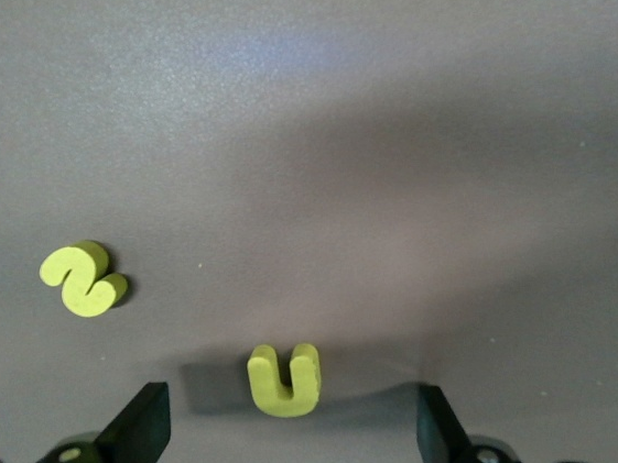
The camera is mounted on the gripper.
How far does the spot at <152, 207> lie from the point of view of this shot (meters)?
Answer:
0.139 m.
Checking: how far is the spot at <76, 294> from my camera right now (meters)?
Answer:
0.142 m.
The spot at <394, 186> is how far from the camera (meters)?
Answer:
0.127 m.
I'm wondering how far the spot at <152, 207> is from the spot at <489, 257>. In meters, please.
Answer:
0.108 m.
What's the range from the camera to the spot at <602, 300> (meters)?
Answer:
0.129 m.
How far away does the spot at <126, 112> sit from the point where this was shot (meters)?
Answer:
0.131 m.
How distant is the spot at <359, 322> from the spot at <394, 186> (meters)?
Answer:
0.047 m.
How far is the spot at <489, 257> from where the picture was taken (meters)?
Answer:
0.130 m.
